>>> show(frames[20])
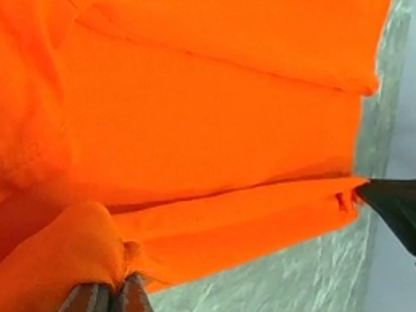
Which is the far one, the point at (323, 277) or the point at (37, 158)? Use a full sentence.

Of the point at (323, 277) and the point at (37, 158), the more remote from the camera is the point at (323, 277).

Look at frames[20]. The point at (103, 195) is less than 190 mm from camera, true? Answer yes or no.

no

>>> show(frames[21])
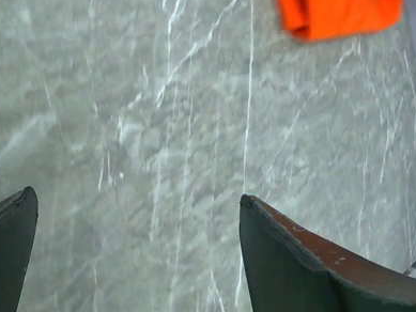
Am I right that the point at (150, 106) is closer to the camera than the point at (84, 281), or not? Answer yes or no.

no

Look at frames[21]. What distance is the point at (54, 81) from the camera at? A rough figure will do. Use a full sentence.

The point at (54, 81) appears at a camera distance of 289 mm.

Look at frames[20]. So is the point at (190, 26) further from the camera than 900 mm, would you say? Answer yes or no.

no

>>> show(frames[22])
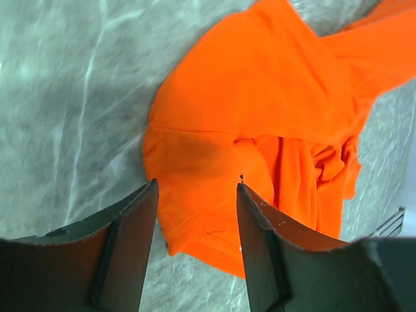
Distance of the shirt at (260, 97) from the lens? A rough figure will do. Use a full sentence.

Judging by eye, the shirt at (260, 97) is 227 mm from the camera.

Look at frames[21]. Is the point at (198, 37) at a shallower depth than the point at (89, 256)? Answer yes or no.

no

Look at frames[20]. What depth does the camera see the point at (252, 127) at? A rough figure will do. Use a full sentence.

The scene depth at the point at (252, 127) is 463 mm.

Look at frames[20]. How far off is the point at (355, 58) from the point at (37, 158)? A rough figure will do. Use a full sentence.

Measured in 3D, the distance from the point at (37, 158) to the point at (355, 58) is 350 mm.

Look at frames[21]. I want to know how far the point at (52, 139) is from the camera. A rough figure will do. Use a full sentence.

The estimated depth of the point at (52, 139) from the camera is 286 mm.

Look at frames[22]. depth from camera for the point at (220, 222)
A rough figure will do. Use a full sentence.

The camera is separated from the point at (220, 222) by 232 mm.

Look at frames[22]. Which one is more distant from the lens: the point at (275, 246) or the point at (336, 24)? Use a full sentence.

Comparing the point at (275, 246) with the point at (336, 24), the object at greater depth is the point at (336, 24).

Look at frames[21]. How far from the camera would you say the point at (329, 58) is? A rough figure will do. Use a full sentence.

The range from the camera to the point at (329, 58) is 540 mm.

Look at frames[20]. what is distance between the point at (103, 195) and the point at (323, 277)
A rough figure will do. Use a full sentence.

Going straight from the point at (103, 195) to the point at (323, 277) covers 359 mm.

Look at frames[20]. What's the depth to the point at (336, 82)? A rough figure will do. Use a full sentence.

The z-distance from the camera to the point at (336, 82) is 546 mm.

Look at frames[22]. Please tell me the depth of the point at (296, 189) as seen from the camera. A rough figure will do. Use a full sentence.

From the lens, the point at (296, 189) is about 285 mm away.

